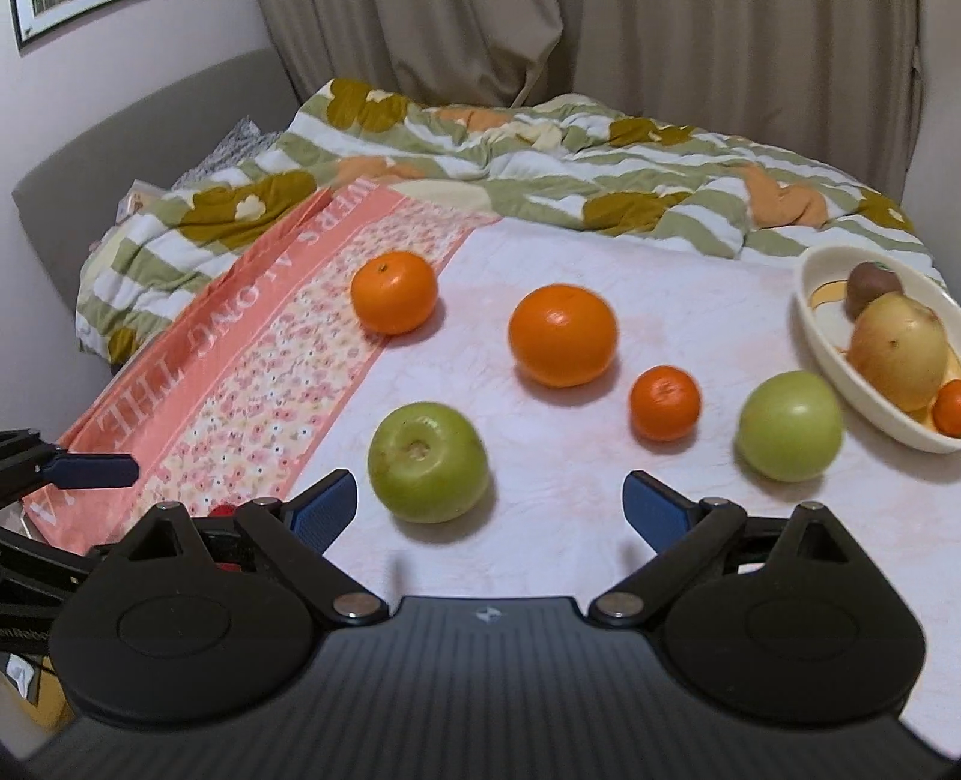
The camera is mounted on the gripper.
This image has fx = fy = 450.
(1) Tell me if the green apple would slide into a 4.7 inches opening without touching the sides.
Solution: Yes
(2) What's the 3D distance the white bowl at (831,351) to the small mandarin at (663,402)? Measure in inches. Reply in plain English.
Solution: Somewhere around 4.4 inches.
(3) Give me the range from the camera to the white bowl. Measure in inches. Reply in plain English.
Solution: Approximately 7.7 inches.
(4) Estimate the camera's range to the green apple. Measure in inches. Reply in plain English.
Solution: Looks like 6.9 inches.
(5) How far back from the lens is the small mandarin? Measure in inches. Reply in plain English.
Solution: 7.8 inches from the camera.
